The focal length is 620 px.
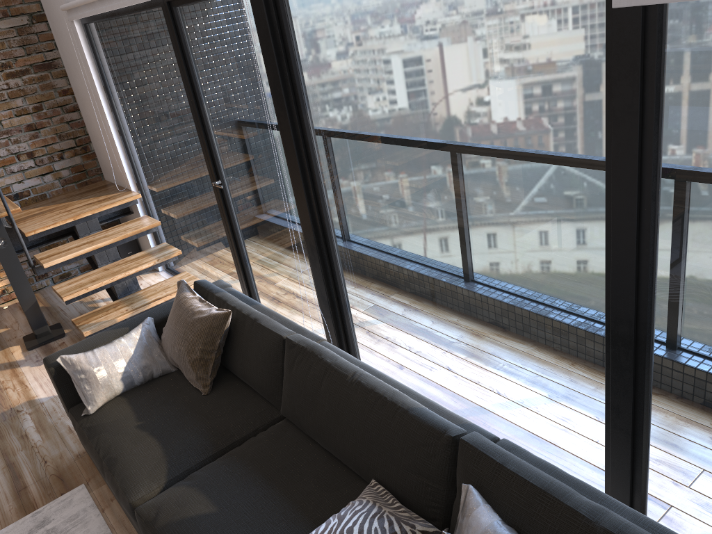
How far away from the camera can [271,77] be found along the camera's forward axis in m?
2.72

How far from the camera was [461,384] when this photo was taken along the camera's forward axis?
261cm

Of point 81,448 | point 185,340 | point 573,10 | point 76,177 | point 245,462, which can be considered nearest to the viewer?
point 573,10

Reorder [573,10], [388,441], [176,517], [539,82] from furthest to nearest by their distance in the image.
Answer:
[176,517]
[388,441]
[539,82]
[573,10]

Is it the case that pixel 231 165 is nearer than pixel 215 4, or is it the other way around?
pixel 215 4

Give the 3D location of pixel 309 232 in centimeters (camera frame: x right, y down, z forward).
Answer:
(-23, -21, 301)

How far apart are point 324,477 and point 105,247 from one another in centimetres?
312

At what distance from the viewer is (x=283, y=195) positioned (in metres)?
3.19

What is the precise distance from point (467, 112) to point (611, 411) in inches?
41.6

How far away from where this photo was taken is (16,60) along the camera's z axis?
16.1 feet

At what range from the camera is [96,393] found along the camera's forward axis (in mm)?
2857

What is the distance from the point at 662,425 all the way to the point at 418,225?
3.58 feet

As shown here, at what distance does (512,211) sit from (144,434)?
1.78 metres

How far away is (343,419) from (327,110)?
4.15ft

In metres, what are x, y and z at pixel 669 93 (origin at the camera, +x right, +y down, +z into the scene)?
(0.75, -0.43, 1.46)

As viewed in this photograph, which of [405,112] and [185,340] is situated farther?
[185,340]

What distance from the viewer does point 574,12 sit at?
1.57 m

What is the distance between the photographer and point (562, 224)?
1865 mm

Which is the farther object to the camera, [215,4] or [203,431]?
[215,4]

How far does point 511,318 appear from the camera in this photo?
2205 mm

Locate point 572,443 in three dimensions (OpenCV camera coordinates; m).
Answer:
(0.78, 0.60, 2.21)

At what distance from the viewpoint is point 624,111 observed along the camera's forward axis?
153cm

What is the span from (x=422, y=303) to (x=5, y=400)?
9.27 feet
